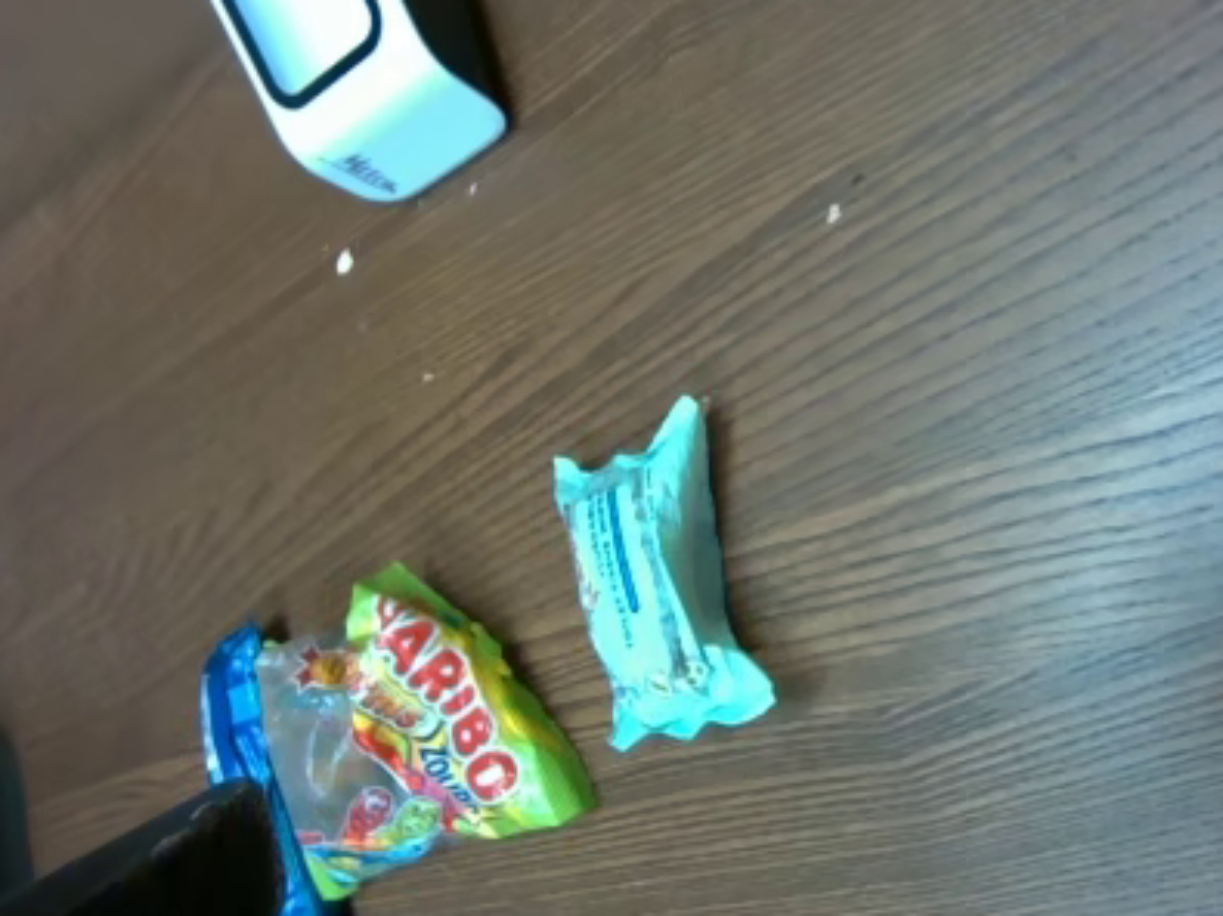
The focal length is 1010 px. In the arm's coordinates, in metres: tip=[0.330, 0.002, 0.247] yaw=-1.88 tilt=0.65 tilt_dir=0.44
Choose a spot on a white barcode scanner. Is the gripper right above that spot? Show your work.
White barcode scanner: at (345, 4)
Where the gripper would land: (1130, 601)
Offset right in the picture ≈ -0.294 m
Offset up in the picture ≈ 0.235 m
Picture right, in the arm's axes = (cos(yaw), sin(yaw)) = (cos(-1.88), sin(-1.88)) = (-0.304, -0.953)
Picture up, in the arm's axes = (-sin(yaw), cos(yaw)) = (0.953, -0.304)
Move = offset right · picture right + offset up · picture up = -0.294 · (-0.304, -0.953) + 0.235 · (0.953, -0.304) = (0.313, 0.209) m
Target = tip + move = (0.330, 0.002) + (0.313, 0.209) = (0.643, 0.211) m
Distance to move = √(0.313² + 0.209²) = 0.376 m
Lined up (within 0.02 m)? 0.376 ≥ 0.02, so no
